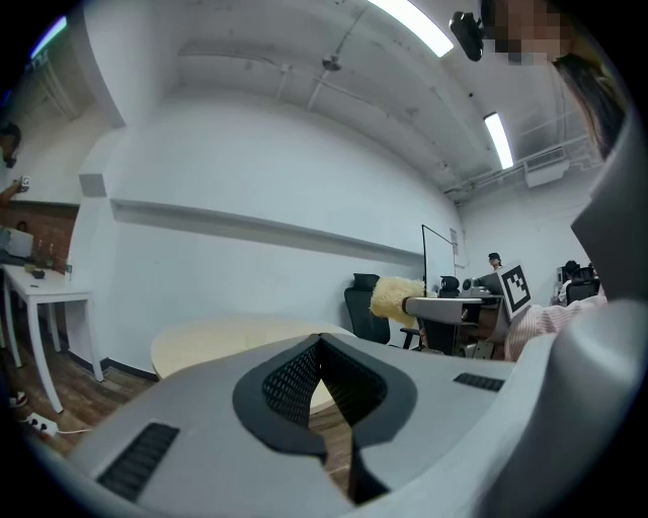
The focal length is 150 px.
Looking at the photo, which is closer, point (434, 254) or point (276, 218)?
point (276, 218)

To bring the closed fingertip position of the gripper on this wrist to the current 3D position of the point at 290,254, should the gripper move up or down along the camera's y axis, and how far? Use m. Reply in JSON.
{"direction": "up", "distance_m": 0.074}

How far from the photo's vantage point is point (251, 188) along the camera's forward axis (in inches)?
38.90

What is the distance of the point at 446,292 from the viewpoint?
121.1 cm

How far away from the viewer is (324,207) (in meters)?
1.223

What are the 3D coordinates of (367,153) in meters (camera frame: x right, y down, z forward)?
(0.529, -1.239, 1.576)

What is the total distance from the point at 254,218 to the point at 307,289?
679 millimetres

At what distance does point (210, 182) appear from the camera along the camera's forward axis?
866 millimetres

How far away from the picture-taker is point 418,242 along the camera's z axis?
1749mm

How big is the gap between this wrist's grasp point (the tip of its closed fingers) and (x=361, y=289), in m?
1.232

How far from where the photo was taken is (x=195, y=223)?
912 mm

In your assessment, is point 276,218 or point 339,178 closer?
point 276,218

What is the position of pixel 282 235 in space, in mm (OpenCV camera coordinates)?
(-313, -174, 1180)

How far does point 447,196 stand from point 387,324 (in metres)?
2.969

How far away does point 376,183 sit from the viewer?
155.2 cm

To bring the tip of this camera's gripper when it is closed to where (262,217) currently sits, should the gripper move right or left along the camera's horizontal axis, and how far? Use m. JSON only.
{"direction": "left", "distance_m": 0.423}

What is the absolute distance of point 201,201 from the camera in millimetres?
835

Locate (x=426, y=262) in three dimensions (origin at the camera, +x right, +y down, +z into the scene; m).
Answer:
(1.000, 0.053, 1.301)

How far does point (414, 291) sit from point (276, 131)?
1.608 meters

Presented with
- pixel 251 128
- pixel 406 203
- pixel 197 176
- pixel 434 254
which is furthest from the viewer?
pixel 406 203

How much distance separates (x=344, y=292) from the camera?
4.059 feet

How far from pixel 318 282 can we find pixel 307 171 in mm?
954

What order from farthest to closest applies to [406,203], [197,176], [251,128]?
[406,203] > [251,128] > [197,176]

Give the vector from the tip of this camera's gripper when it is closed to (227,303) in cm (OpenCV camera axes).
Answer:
(-68.2, 27.3, 84.7)

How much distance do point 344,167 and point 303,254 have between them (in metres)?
0.965

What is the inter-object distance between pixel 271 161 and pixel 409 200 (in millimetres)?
1715
